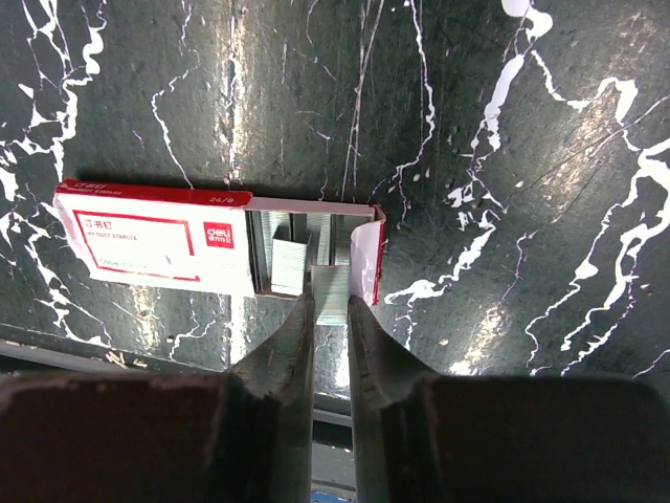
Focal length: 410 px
(1) How much more forward travel do the fingers need to be level with the red-and-white box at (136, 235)? Tell me briefly.
Solution: 1.7 cm forward.
(2) Left or right: where is the red-and-white box relative to the jaws? Tell me briefly.
Solution: Left, I think.
